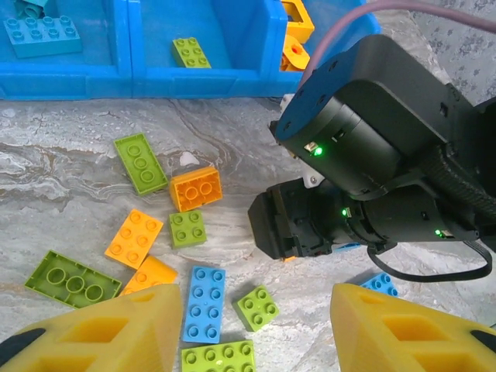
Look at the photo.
Query: Does this frame include the long green lego?
Result: Yep
Query: How far is the small green lego seen at (256, 308) in front of your fingers, counting only the direction they point? Write "skip" for anything that's not in the picture.
Result: 5.5in
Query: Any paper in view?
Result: Nope
Query: Point to an orange block, then give the depth in inches. Write "skip" for anything that's not in the picture.
Result: (194, 188), 11.9in
